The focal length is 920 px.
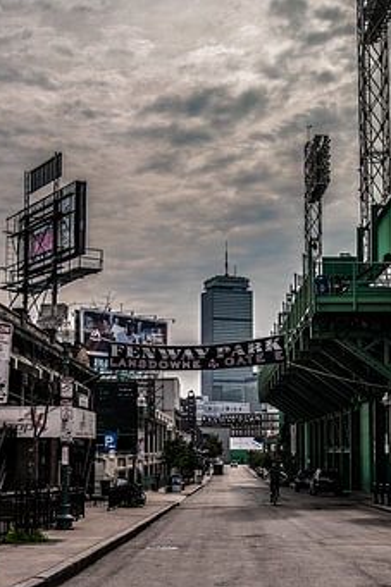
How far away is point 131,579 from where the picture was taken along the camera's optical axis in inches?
507

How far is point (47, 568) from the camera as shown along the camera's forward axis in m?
12.9

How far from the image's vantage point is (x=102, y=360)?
6873 centimetres

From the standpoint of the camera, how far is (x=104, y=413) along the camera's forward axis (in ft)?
184

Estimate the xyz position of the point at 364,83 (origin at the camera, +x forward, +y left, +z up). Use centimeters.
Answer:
(6004, -1080, 1336)

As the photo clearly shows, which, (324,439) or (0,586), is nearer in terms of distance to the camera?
(0,586)

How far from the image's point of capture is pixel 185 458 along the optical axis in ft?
245

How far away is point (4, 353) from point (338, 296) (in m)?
29.6

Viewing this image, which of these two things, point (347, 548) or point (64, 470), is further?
point (64, 470)

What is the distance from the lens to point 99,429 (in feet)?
184

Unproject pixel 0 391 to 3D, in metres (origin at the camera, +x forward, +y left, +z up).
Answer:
(11.49, 2.44, -1.23)

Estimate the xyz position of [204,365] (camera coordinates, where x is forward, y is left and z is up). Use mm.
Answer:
(60722, -567, -4798)

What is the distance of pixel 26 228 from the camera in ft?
141

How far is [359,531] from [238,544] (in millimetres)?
4732

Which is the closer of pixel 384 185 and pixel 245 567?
pixel 245 567

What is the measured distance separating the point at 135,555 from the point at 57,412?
10.4 metres

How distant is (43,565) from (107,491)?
23.5 meters

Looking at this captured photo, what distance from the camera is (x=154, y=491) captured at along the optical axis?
61.1 m

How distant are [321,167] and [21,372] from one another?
43150 mm

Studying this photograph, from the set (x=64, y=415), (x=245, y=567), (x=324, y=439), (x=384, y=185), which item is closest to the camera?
(x=245, y=567)

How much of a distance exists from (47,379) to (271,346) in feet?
80.2

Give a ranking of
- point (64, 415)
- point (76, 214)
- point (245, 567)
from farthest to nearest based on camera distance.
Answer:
point (76, 214) > point (64, 415) > point (245, 567)

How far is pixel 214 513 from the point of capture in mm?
32011
